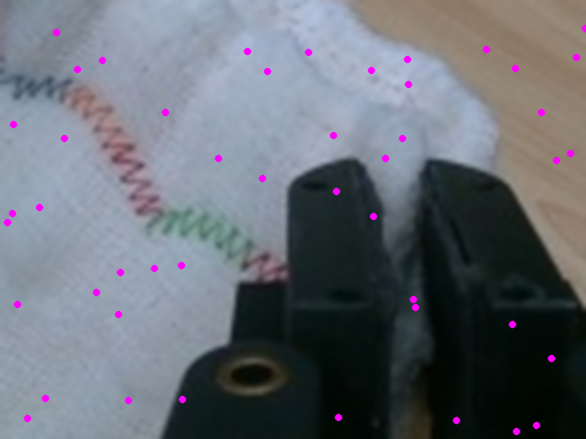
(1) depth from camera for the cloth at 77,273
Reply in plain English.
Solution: That's 10.0 cm.
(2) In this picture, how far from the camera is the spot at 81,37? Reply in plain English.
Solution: The camera is 10.5 cm from the spot at 81,37.
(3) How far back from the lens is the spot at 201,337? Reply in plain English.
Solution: Depth: 9.4 cm.
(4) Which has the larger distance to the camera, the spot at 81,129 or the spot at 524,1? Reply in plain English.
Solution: The spot at 524,1 is further away.
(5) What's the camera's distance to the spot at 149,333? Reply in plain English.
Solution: I'd say 9.6 cm.
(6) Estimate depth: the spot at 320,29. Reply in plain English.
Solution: It's roughly 11.5 cm from the lens.
